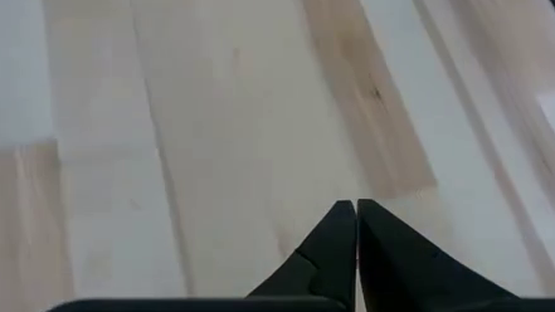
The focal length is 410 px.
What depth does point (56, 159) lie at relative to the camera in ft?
0.65

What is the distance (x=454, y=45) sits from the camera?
0.802 ft

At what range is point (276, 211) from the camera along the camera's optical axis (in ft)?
0.64

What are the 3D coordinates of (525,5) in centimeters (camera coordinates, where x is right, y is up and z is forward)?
(17.3, 10.5, 26.4)

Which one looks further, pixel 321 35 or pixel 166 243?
pixel 321 35

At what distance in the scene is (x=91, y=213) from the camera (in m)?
0.19

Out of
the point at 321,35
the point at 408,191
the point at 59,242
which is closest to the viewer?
the point at 59,242

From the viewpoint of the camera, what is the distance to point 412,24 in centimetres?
24.8

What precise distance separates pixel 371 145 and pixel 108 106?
5.30 inches

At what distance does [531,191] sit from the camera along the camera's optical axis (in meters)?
0.21

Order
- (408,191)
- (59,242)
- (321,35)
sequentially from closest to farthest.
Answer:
(59,242)
(408,191)
(321,35)

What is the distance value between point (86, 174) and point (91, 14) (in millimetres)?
92

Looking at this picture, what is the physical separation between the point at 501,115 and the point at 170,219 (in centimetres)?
19.2

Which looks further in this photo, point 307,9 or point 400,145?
point 307,9

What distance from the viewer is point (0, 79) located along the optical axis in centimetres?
20.9

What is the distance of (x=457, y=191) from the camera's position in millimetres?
208

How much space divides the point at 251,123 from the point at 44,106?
0.324 feet

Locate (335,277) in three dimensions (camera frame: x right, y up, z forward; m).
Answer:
(0.009, -0.019, 0.065)

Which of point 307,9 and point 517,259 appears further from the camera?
point 307,9

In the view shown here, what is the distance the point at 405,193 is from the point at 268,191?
0.231ft

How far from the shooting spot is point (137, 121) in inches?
8.16

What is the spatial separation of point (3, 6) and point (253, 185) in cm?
16.3

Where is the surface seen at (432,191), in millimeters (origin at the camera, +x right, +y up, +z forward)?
(81, -19, 207)
